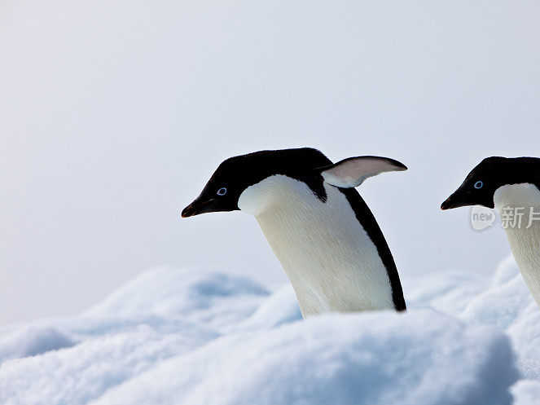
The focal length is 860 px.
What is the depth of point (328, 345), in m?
1.507
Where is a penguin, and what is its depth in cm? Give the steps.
Position in the image: (313, 224)
Edges: (231, 157), (404, 304)
Span in the image = sqrt((404 - 231)**2 + (304 - 157)**2) = 227 px
Physical span ~ 57.0 cm
Depth = focal length * physical span / span in the image = 860 * 57.0 / 227 = 215.9 cm
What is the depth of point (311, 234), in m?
2.153
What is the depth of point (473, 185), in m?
2.238
